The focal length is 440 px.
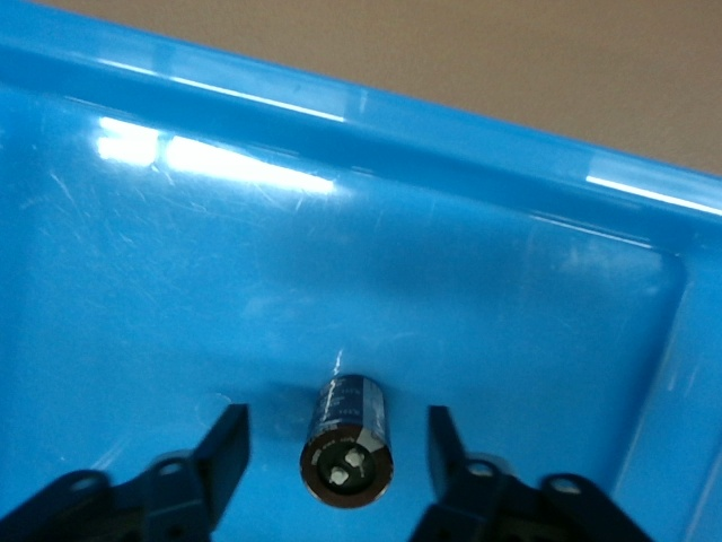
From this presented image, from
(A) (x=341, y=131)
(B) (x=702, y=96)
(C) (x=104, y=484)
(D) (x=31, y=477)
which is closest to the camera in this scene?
(C) (x=104, y=484)

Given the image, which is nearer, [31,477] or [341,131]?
[341,131]

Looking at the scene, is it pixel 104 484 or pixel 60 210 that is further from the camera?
pixel 60 210

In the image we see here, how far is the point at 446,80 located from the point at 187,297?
12.9 cm

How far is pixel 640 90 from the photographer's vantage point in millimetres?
161

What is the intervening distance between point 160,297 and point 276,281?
47mm

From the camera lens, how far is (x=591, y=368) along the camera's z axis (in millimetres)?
177

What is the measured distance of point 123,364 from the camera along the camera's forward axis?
0.177 metres

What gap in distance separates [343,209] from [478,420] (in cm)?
10.3

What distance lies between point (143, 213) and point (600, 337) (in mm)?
186

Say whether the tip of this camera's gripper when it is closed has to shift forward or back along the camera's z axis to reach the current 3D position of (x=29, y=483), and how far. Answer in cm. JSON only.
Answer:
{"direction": "forward", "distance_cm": 2.1}

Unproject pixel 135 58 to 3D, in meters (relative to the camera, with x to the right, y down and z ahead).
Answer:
(-0.070, -0.067, 0.133)

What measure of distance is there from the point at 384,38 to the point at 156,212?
0.107 metres

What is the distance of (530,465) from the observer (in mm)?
184

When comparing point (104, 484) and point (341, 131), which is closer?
point (104, 484)

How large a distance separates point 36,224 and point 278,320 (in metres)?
0.100

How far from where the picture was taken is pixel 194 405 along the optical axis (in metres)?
0.180

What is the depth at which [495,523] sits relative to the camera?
96mm

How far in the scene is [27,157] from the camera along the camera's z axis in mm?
163

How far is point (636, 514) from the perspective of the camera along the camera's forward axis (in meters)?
0.177

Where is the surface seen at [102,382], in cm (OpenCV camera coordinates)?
(-10.8, 4.4, 17.8)

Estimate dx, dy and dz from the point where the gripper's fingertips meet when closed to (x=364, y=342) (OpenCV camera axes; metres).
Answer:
(0.010, -0.035, 0.011)

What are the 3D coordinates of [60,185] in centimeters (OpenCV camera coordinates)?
(-11.6, -3.4, 16.5)

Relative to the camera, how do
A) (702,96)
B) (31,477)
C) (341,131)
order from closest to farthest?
(341,131) < (702,96) < (31,477)

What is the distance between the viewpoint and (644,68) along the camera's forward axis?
16.0 centimetres

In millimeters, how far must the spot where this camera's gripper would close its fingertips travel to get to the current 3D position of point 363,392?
21

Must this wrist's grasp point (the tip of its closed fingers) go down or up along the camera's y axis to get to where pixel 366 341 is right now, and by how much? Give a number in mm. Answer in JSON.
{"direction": "up", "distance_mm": 36}
